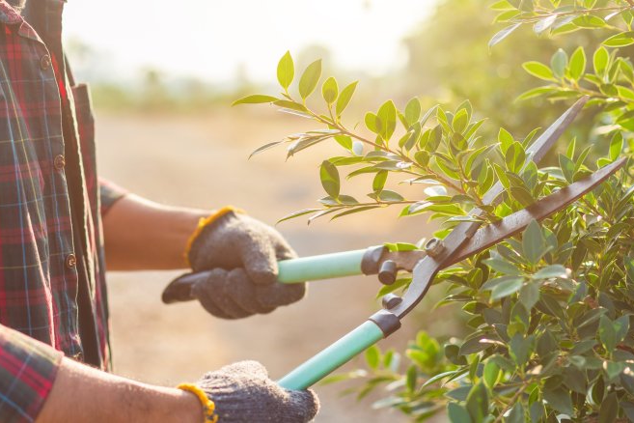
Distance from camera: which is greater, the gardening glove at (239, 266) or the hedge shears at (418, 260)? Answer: It's the gardening glove.
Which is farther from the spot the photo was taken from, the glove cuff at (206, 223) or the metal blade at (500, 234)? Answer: The glove cuff is further away.
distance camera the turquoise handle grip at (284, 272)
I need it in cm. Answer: Around 134 cm.
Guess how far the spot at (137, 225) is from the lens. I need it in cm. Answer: Looks like 146 cm.
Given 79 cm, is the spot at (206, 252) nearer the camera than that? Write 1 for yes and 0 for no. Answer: 0
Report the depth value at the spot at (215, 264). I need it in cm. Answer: About 142 cm.
